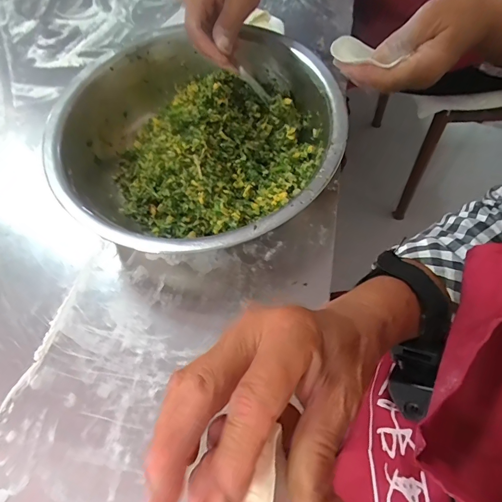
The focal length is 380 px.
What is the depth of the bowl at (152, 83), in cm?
40.7
